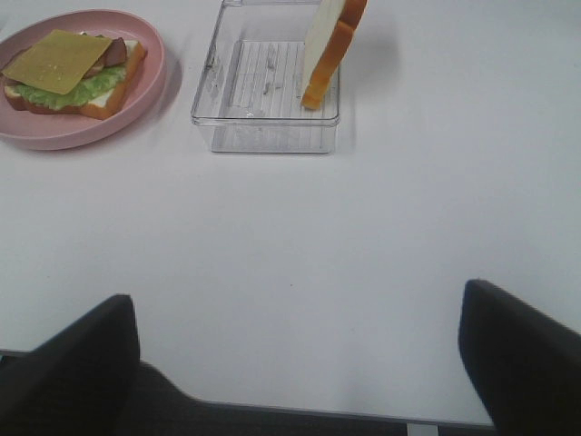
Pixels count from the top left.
Prompt: In the picture, is the pink plate at (37, 132) further left or further right than the bread at (329, 36)?
[A] left
[B] right
Response: [A]

Prompt: I'm trying to figure out the layout here. Is the bread at (329, 36) on the left or the right of the sandwich at (71, 73) in the photo?
[A] right
[B] left
Response: [A]

Prompt: Picture the gripper moving 18 cm forward the way it points: would its fingertips end up short of the sandwich at (71, 73)?
[A] No
[B] Yes
Response: [B]

